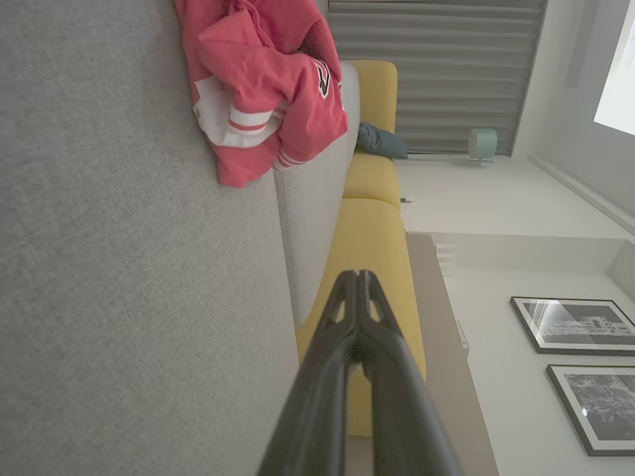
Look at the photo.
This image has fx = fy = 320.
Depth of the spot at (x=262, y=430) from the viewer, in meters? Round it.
Somewhere near 0.36 meters.
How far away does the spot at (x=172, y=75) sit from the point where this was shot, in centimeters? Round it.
Maybe 21 centimeters.
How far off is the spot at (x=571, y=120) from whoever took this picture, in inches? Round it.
It's 113 inches away.
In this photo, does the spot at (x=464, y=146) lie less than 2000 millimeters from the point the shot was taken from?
No.
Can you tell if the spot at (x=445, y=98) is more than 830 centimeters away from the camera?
No.
